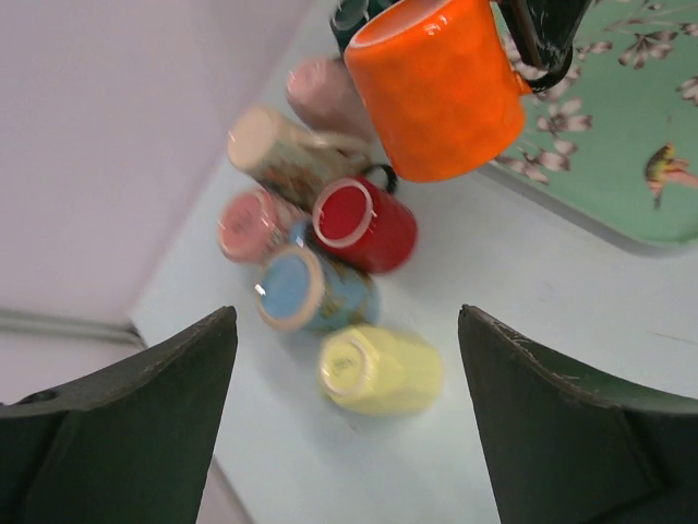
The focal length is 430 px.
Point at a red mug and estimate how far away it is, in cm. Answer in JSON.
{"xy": [362, 226], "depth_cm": 40.9}
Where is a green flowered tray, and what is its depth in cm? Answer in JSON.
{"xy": [606, 144], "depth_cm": 38.2}
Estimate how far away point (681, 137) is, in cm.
35.2
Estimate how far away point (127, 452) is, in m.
0.077
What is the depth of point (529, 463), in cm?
9.1
